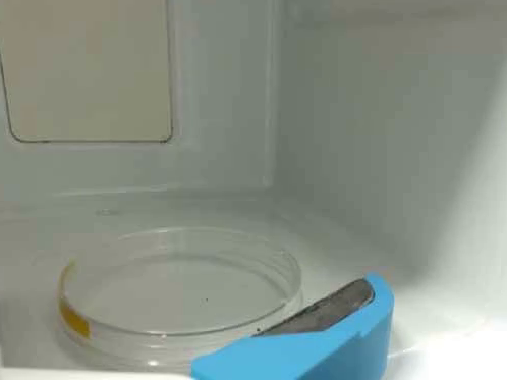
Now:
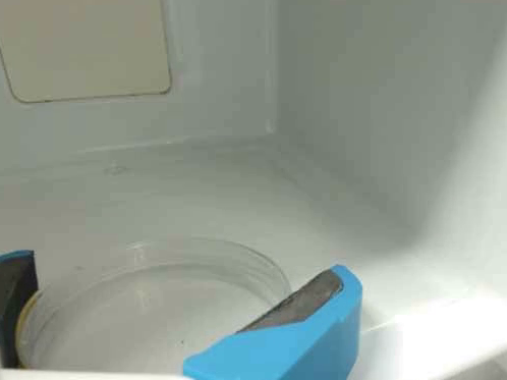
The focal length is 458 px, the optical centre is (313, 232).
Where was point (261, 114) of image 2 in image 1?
[258, 169]
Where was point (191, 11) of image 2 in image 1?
[197, 67]
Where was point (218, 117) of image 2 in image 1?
[215, 170]
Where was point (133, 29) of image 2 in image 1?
[140, 78]
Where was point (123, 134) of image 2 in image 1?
[118, 181]
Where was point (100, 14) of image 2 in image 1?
[109, 62]
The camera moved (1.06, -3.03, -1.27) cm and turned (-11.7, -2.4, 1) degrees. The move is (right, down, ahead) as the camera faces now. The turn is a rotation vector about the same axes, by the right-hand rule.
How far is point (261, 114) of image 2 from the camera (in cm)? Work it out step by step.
In image 1: (258, 169)
Lens distortion: small
Corrected for the turn = (258, 169) rotated by (11.7, 2.4, -1) degrees = (273, 71)
Disparity in y = 71 - 114 = -43 px
Pixels from centre = 71 - 232 = -161 px
Depth = (focal length * move down - pixels from centre * move ahead) / disparity = (458 * (-3.03) - (-161) * (-1.27)) / (-43) = (-1387.74 - 204.47) / (-43) = -1592.21 / (-43) = 37.0 cm
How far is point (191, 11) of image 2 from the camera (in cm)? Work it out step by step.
In image 1: (197, 67)
Lens distortion: small
Corrected for the turn = (197, 67) rotated by (11.7, 2.4, -1) degrees = (203, -44)
Disparity in y = -44 - 11 = -55 px
Pixels from centre = -44 - 232 = -276 px
Depth = (focal length * move down - pixels from centre * move ahead) / disparity = (458 * (-3.03) - (-276) * (-1.27)) / (-55) = (-1387.74 - 350.52) / (-55) = -1738.26 / (-55) = 31.6 cm
